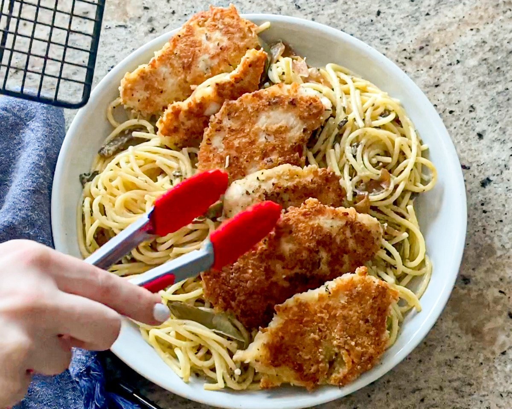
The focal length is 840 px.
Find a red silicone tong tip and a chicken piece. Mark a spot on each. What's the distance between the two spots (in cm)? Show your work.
Red silicone tong tip: at (187, 201), depth ~ 56.8 cm
Chicken piece: at (292, 260), depth ~ 61.3 cm
Offset in the image plane ~ 8.5 cm
Depth offset = 61.3 - 56.8 = 4.5 cm
Distance = sqrt(offset in the image plane**2 + depth offset**2) = sqrt(8.5**2 + 4.5**2) = 9.6 cm
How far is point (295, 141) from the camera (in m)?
0.646
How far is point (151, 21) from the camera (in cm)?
76.2
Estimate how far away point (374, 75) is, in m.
0.698
